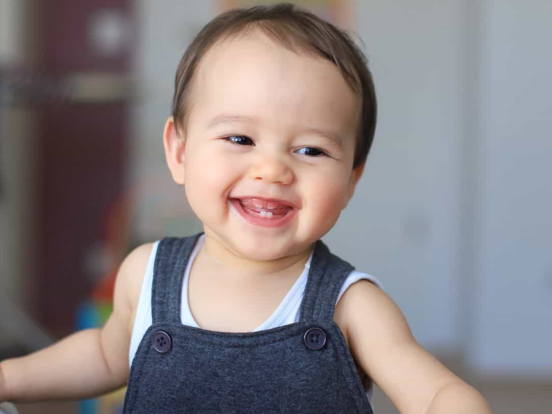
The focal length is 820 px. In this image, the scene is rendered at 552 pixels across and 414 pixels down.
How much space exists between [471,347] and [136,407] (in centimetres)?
261

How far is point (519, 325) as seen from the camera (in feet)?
10.0

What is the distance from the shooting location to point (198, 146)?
29.5 inches

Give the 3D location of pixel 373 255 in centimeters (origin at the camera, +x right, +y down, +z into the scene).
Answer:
(41, 21, 349)

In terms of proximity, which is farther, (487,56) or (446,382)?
(487,56)

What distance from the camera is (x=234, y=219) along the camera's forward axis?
0.73m

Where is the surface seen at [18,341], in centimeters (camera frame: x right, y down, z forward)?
(-100, 52, 321)

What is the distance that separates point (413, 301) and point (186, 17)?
1557mm

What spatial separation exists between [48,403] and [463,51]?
212 cm

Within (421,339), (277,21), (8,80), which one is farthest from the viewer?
(421,339)

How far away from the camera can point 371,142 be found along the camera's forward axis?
2.71 ft

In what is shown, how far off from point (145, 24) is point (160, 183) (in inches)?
40.2

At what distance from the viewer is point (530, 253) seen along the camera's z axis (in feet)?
9.98

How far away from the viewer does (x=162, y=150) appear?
3.52 metres

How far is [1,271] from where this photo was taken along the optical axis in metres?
3.27

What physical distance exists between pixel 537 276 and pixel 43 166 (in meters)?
2.15

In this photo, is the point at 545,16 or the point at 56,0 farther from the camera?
the point at 56,0

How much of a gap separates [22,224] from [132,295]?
106 inches

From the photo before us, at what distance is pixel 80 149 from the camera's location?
3.66 metres

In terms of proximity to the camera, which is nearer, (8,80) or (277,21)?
(277,21)

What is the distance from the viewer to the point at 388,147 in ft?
11.4

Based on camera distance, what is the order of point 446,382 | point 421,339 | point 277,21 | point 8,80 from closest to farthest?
point 446,382, point 277,21, point 8,80, point 421,339

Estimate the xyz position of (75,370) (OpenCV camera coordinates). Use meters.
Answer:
(-0.19, 0.16, 0.81)
